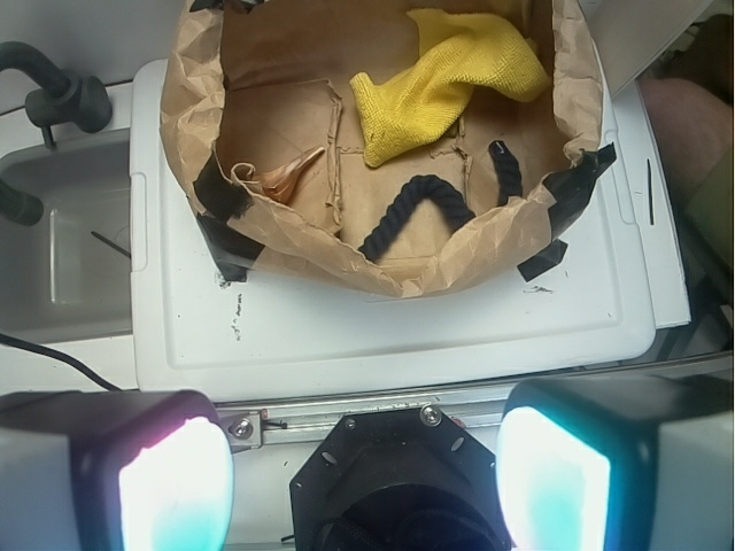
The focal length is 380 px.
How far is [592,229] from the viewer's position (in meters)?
0.29

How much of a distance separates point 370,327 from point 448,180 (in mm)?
128

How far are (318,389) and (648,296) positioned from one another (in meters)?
0.27

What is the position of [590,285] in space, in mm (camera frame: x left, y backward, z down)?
(-187, -284, 3)

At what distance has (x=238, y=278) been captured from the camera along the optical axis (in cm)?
28.4

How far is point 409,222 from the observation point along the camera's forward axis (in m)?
0.29

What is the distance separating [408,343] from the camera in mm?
282

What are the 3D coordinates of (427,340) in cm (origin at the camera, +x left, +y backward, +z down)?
(-5.9, -28.2, 4.4)

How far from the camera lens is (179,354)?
0.934 feet

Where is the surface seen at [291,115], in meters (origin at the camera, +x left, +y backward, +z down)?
(0.045, -0.294, -0.130)

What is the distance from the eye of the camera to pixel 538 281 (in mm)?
285

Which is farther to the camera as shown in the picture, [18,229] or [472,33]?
[18,229]

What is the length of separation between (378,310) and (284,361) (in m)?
0.08

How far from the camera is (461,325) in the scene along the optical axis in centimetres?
28.3

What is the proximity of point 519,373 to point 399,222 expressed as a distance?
0.14m

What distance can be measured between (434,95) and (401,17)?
61mm

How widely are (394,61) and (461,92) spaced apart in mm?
65

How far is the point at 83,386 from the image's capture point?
1.015 ft

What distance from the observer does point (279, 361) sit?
282 mm
